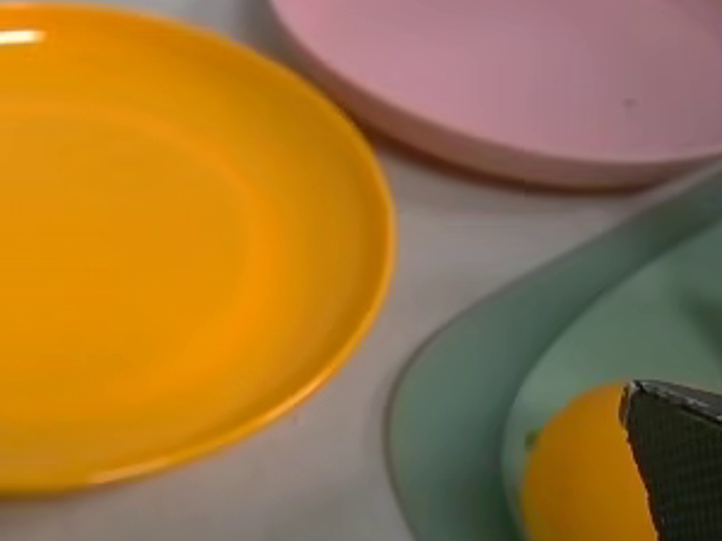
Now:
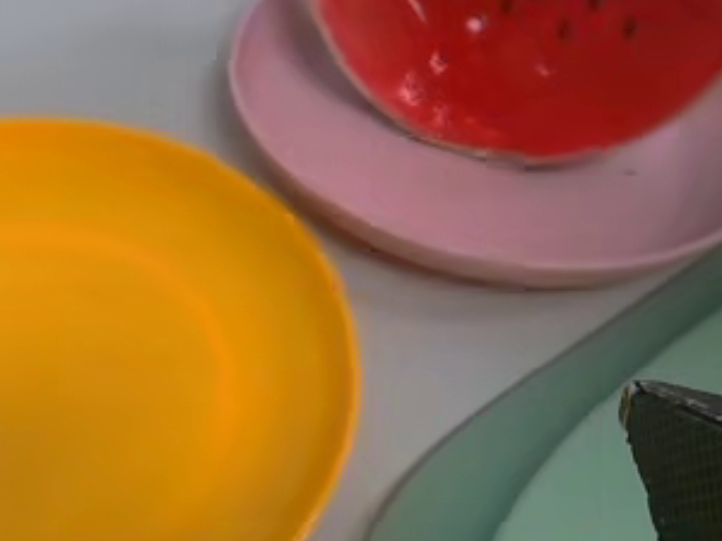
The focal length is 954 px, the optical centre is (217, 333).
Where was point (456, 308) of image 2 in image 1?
[476, 200]
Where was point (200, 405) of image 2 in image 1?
[234, 265]
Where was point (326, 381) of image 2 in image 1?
[357, 247]
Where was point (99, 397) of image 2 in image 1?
[135, 254]
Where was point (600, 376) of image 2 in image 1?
[613, 264]
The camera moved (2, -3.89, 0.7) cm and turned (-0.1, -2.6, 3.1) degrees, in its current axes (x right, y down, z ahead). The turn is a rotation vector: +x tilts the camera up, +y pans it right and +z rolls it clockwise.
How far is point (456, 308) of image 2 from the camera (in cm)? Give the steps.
Same point in image 1: (476, 200)
Lens distortion: small
Corrected for the turn = (476, 200) rotated by (0.1, 2.6, -3.1) degrees = (515, 181)
Disparity in y = 181 - 308 = -127 px
Pixels from centre = 181 - 333 = -152 px
Depth = (focal length · move down - pixels from centre · move ahead) / disparity = (954 · (-3.89) - (-152) · 0.7) / (-127) = (-3711.06 - (-106.4)) / (-127) = -3604.66 / (-127) = 28.4 cm
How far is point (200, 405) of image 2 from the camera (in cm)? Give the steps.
Same point in image 1: (234, 265)
Lens distortion: small
Corrected for the turn = (234, 265) rotated by (0.1, 2.6, -3.1) degrees = (274, 261)
Disparity in y = 261 - 405 = -144 px
Pixels from centre = 261 - 333 = -72 px
Depth = (focal length · move down - pixels from centre · move ahead) / disparity = (954 · (-3.89) - (-72) · 0.7) / (-144) = (-3711.06 - (-50.4)) / (-144) = -3660.66 / (-144) = 25.4 cm
